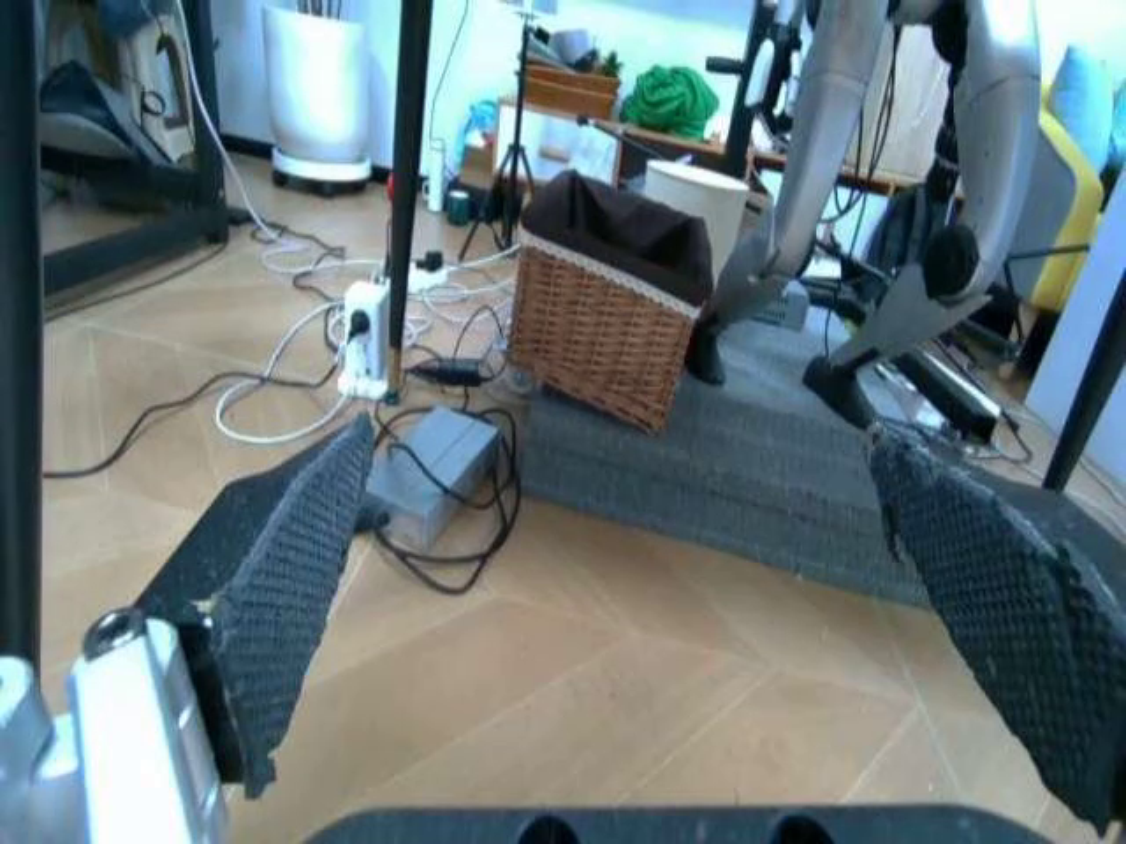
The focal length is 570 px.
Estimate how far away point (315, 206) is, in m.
2.15
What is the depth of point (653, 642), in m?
0.79
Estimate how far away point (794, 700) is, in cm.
74.7
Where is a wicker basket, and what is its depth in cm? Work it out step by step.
Position in the image: (595, 333)
Edge pixels: (515, 299), (681, 372)
Size in the image = sqrt((681 - 515)^2 + (372 - 299)^2) = 181 px
True size: about 29.1 cm
Depth = focal length * true size / size in the image = 570 * 29.1 / 181 = 91.6 cm
